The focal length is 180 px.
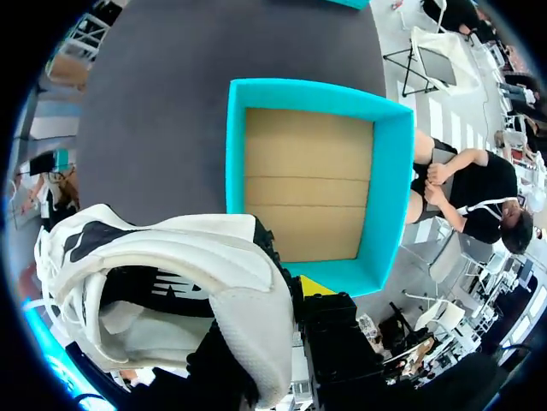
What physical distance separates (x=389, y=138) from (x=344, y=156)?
0.108 meters

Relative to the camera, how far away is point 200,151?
1.105 ft

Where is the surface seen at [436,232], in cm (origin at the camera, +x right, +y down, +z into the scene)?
(168.5, 24.3, 148.9)

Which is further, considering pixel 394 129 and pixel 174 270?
pixel 394 129

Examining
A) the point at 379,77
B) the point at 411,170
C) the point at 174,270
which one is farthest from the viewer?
the point at 379,77

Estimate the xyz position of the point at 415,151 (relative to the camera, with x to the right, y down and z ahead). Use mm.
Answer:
(579, -266, 620)

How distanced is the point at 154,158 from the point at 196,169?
12.0 cm

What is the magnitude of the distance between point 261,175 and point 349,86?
0.959ft

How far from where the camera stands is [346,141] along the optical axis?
35.7 cm

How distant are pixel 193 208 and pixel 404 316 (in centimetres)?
294.8

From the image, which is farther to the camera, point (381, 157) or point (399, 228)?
point (381, 157)

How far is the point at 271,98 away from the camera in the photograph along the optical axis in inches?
10.16

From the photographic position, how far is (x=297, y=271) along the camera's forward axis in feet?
1.318

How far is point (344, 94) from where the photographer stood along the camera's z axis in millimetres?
218

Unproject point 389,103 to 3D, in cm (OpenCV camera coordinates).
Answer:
(16.5, -17.2, 21.5)

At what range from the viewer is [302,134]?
0.346 metres

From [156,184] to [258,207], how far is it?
10.07 inches

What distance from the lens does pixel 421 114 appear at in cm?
108.5

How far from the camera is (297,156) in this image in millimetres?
359

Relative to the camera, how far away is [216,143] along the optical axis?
33.7cm

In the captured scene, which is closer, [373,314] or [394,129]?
[394,129]

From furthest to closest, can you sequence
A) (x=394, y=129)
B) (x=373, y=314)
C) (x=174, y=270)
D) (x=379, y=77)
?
1. (x=373, y=314)
2. (x=379, y=77)
3. (x=394, y=129)
4. (x=174, y=270)

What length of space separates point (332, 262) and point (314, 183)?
20.7cm
